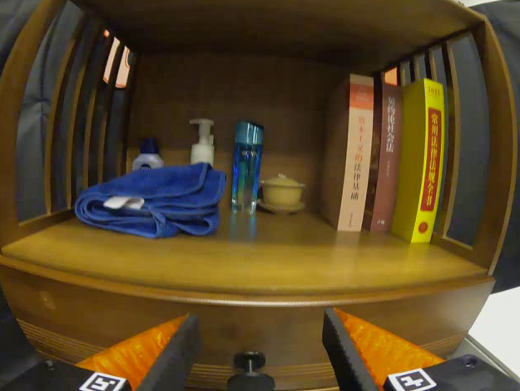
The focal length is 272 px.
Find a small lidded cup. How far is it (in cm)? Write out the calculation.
Pixel: (281, 192)
Endpoints: (260, 193), (301, 193)
Apparent size = 301 - 260 = 41 px
True size ≈ 7.5 cm
Distance = focal length · true size / apparent size = 272 · 7.5 / 41 = 49.8 cm
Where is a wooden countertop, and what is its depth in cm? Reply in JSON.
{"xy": [259, 259], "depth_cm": 26.6}
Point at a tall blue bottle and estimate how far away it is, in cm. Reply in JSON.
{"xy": [247, 167], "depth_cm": 49.1}
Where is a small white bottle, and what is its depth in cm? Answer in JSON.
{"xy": [147, 155], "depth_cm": 48.4}
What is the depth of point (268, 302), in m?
0.193
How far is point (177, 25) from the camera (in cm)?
35.0
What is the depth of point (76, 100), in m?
0.300
